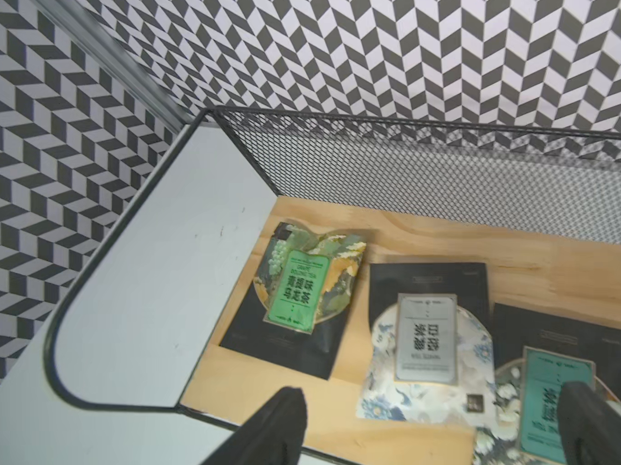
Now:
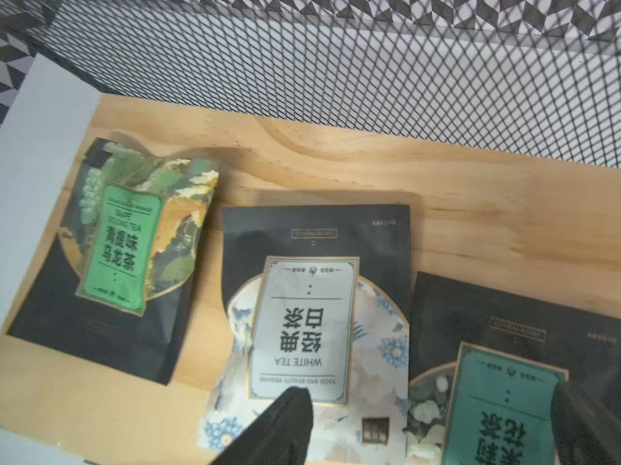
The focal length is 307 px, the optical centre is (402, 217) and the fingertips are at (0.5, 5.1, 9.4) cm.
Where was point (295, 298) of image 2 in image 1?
[419, 318]
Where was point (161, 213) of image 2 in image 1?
[329, 267]
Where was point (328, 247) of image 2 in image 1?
[437, 288]
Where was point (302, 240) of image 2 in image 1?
[420, 283]
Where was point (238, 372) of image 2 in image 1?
[386, 363]
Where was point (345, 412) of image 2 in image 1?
[456, 391]
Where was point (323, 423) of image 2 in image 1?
[442, 398]
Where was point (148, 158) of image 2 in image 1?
[312, 234]
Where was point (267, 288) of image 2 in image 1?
[402, 311]
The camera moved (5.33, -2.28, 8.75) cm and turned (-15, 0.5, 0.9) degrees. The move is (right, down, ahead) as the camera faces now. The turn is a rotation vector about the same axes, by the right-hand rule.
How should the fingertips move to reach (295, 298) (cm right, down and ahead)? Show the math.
Same point in image 1: (419, 318)
Lens distortion: small
Corrected for the turn = (419, 318) rotated by (15, -0.5, -0.9) degrees = (416, 234)
Parallax in x = 416 - 295 = 121 px
Pixels from centre = 416 - 402 = 14 px
Depth = (focal length * move right - pixels from centre * move ahead) / parallax = (307 * 5.33 - 14 * 8.75) / 121 = (1636.31 - 122.5) / 121 = 1513.81 / 121 = 12.5 cm
Right of the camera ~ -4.4 cm
Down from the camera ~ 3.1 cm
Offset = (right, down, depth) - fingertips = (-4.4, 3.1, 12.5) - (0.5, 5.1, 9.4) = (-4.9, -2.0, 3.1) cm
Between the fingers? no
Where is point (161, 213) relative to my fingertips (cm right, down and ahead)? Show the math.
Same point in image 1: (329, 267)
Lens distortion: small
Corrected for the turn = (329, 267) rotated by (15, -0.5, -0.9) degrees = (327, 187)
Parallax in x = 327 - 161 = 166 px
Pixels from centre = 327 - 402 = -75 px
Depth = (focal length * move right - pixels from centre * move ahead) / parallax = (307 * 5.33 - (-75) * 8.75) / 166 = (1636.31 - (-656.25)) / 166 = 2292.56 / 166 = 13.8 cm
Right of the camera = (x - centre x) * depth / focal length = (161 - 402) * 13.8 / 307 = -10.8 cm
Down from the camera = (y - centre y) * depth / focal length = (213 - 217) * 13.8 / 307 = -0.2 cm
Offset = (right, down, depth) - fingertips = (-10.8, -0.2, 13.8) - (0.5, 5.1, 9.4) = (-11.3, -5.3, 4.4) cm
Between the fingers? no
